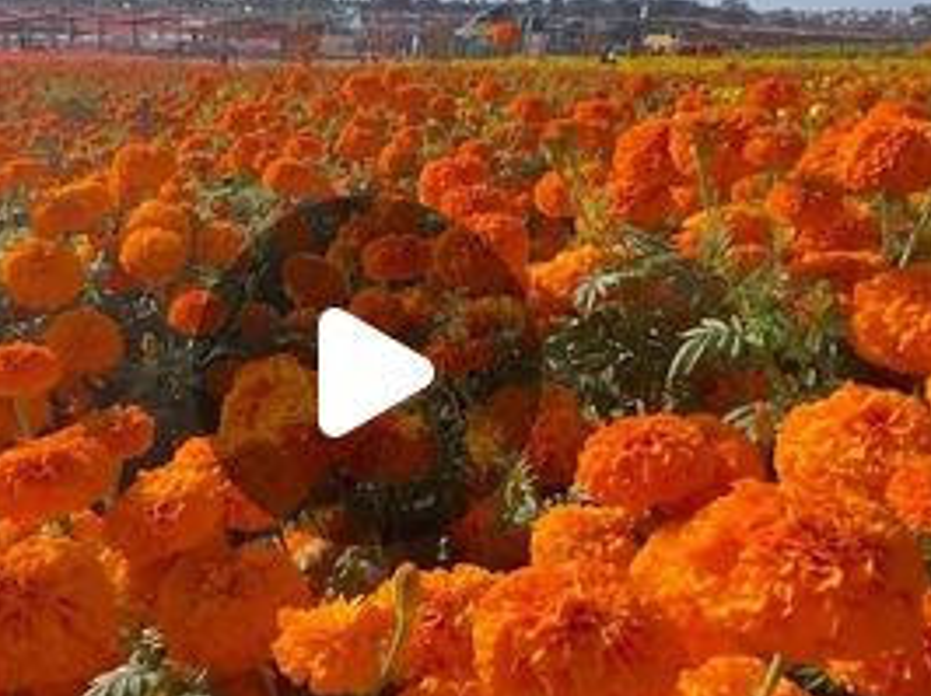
depth reading for the orange marigold flower at (789, 578) (centimeters) ... 42
distance from camera to the spot at (327, 655) (centimeters) ... 48
farther of the spot at (15, 596) and the spot at (890, 624) ... spot at (15, 596)
Distance (the spot at (15, 596), the orange marigold flower at (789, 578)) (centimeters) ... 25
3D distance between the spot at (327, 655) and the spot at (8, 627) (centimeters) ... 11
measured depth of the spot at (8, 627) (centimeters) ... 49
